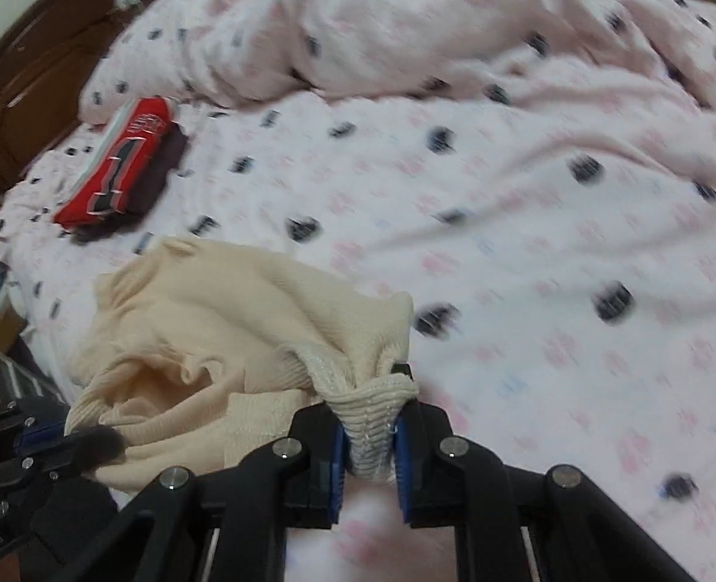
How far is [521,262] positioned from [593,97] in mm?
213

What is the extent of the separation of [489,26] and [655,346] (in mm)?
356

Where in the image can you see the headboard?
(23,81)

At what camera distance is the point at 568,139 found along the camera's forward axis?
0.943ft

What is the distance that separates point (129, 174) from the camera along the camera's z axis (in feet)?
1.323

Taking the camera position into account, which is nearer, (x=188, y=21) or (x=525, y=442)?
(x=525, y=442)

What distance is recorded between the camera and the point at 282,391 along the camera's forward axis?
0.135 meters

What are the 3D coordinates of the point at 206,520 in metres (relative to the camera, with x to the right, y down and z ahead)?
(-0.032, 0.049, 0.063)

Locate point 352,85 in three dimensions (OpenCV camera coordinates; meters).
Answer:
(-0.008, -0.261, 0.418)

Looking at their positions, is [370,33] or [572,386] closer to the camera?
[572,386]

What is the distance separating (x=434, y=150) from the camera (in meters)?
0.365

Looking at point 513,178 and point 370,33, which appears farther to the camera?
point 370,33

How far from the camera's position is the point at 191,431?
141 millimetres

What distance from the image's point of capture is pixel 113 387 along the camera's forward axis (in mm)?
152

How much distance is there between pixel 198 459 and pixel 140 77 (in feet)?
2.731

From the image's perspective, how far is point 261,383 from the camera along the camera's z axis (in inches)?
5.40

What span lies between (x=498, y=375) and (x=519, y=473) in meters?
0.172

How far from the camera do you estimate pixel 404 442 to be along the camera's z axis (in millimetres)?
83
